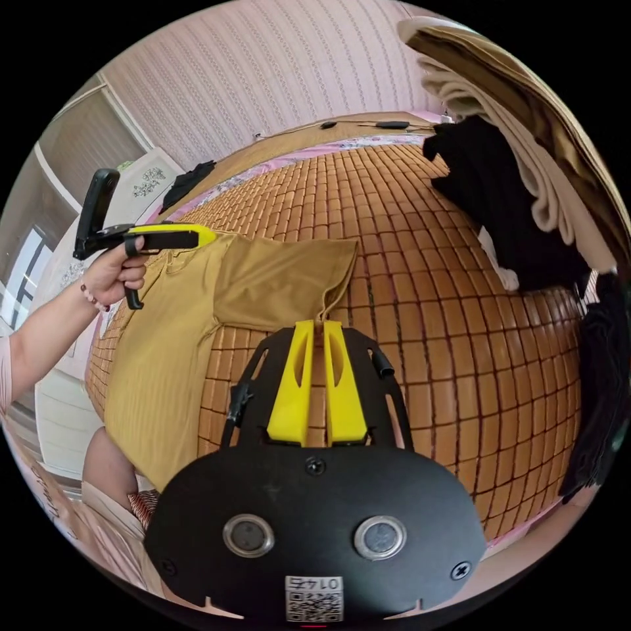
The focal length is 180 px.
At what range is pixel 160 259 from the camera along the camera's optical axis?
498mm

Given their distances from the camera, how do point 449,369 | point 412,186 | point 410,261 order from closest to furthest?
point 449,369 → point 410,261 → point 412,186

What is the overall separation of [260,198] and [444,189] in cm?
42.9

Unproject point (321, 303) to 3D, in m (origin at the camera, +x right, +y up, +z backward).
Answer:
(0.006, 0.020, -0.214)

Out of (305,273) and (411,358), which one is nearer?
(411,358)

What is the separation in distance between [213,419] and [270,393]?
0.198 metres

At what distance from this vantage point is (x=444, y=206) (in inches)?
9.22

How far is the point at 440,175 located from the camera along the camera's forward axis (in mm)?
273

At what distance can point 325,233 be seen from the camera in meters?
0.276

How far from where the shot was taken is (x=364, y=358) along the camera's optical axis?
87 millimetres

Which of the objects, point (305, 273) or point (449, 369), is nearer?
point (449, 369)

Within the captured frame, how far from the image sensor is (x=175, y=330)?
29.2 centimetres

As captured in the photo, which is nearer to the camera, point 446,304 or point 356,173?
point 446,304

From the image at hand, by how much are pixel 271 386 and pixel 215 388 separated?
19.4 centimetres

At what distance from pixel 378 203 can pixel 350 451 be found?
34.9 centimetres

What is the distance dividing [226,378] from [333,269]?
0.201 metres

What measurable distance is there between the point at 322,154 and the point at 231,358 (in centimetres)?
65.6

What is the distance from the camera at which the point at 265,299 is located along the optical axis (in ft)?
0.818

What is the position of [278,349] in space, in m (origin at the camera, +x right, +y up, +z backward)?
(-0.020, -0.015, -0.093)

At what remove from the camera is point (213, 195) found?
2.030 ft

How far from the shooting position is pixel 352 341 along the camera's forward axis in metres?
0.097

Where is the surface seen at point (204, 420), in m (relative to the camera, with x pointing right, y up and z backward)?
(-0.153, -0.137, -0.201)

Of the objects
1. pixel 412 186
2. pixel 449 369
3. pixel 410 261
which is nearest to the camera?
pixel 449 369
